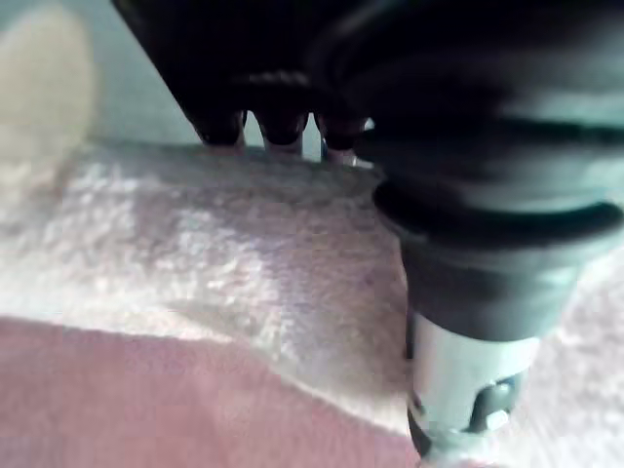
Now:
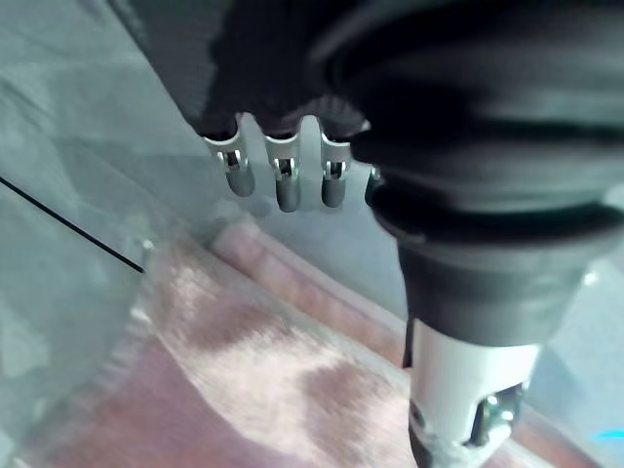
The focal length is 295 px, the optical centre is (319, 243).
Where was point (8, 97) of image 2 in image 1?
out of view
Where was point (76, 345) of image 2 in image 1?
out of view
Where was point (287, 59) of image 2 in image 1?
on the gripper
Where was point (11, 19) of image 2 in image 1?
out of view
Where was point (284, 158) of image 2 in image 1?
moved
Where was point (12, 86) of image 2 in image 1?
out of view
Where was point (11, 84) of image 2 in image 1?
out of view
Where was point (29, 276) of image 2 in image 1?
out of view
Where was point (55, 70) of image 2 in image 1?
out of view
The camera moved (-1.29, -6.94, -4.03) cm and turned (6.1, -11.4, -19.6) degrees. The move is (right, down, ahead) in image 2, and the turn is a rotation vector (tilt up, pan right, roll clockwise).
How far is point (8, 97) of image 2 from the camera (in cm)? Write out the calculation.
In image 1: out of view, so can't triangulate
Depth by eye ≈ 21.0 cm
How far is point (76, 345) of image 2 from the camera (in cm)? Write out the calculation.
In image 1: out of view, so can't triangulate
Depth by eye ≈ 20.1 cm
